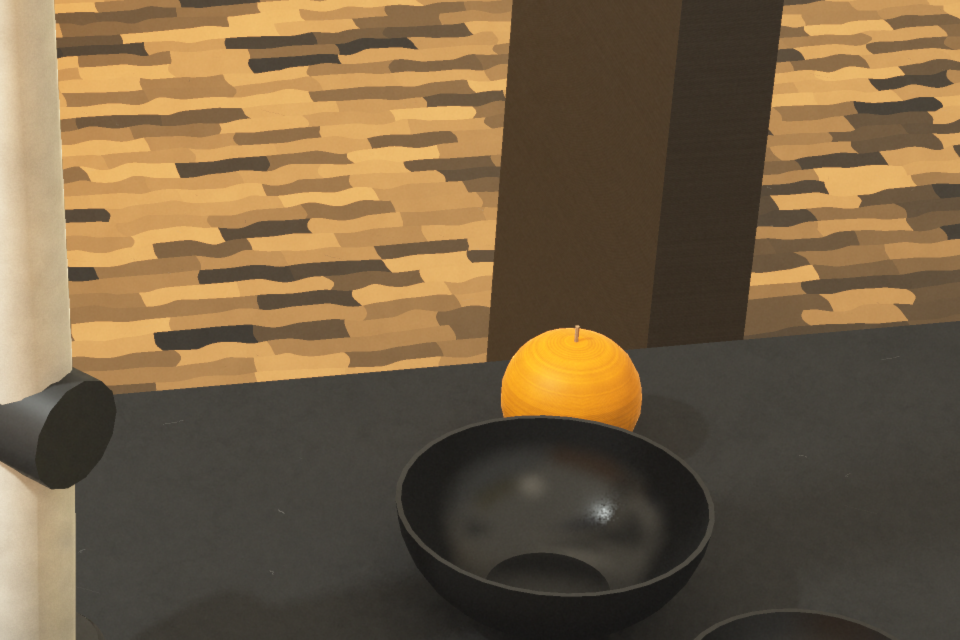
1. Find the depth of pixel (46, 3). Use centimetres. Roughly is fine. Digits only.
151
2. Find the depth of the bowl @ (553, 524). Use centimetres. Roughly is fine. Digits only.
188
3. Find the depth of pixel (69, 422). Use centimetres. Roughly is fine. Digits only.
162
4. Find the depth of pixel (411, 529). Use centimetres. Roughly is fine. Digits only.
178
